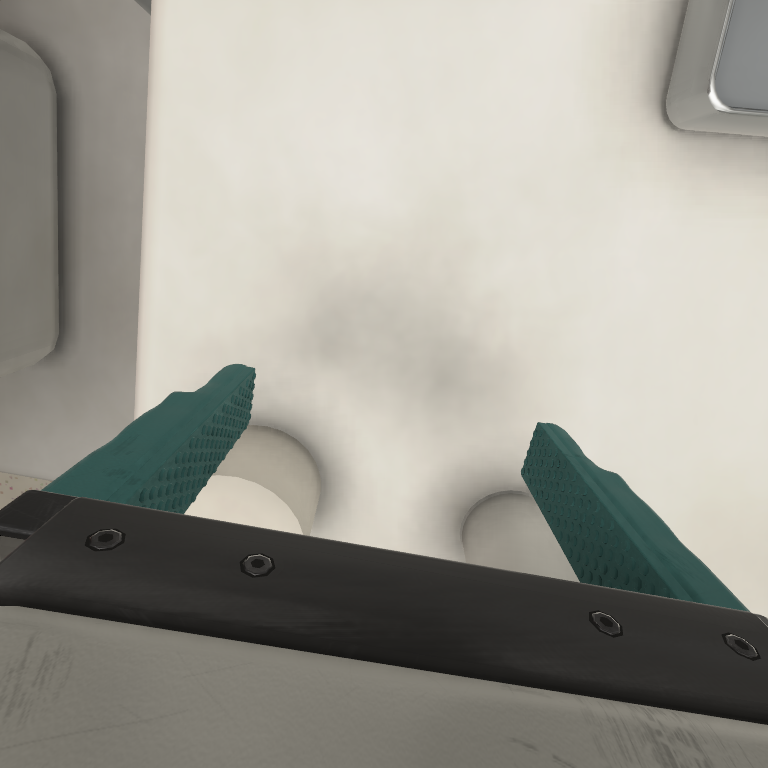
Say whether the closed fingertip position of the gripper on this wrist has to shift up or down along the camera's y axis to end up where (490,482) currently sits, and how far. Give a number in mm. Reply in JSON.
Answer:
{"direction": "down", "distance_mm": 45}

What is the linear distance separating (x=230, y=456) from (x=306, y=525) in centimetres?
5.1

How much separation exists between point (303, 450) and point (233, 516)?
6.5cm

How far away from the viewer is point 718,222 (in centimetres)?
23.9

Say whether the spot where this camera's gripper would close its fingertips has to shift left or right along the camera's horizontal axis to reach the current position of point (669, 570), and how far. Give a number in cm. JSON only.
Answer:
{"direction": "right", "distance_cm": 6.0}

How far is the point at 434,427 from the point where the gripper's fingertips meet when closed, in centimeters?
9.4

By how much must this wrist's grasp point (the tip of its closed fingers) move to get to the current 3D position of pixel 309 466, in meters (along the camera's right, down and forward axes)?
(-0.046, 0.032, 0.084)

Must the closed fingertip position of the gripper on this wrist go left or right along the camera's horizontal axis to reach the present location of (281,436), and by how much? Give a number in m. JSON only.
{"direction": "left", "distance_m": 0.062}

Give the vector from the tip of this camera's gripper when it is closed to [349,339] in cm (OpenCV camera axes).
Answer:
(-2.2, -4.0, 7.4)

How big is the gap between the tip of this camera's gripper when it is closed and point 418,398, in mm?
86

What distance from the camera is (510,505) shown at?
27.2 centimetres

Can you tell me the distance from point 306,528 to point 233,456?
0.051 meters

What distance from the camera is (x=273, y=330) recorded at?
0.257 metres

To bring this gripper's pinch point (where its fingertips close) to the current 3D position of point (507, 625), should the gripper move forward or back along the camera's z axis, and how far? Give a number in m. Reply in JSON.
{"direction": "back", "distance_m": 0.122}

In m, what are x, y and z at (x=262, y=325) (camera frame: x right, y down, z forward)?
(-0.066, -0.032, 0.257)

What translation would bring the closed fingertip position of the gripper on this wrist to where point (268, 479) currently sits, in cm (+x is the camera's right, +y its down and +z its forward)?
(-5.9, 3.1, 4.1)

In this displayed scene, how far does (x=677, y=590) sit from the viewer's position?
0.098m

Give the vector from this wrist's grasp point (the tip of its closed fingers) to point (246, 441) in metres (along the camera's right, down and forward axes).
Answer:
(-0.078, 0.016, 0.068)

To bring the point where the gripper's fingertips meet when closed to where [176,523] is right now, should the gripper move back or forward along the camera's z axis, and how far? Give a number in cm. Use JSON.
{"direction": "back", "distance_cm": 11.5}

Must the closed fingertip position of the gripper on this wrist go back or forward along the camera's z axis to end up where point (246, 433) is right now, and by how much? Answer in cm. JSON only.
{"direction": "forward", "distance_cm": 7.8}
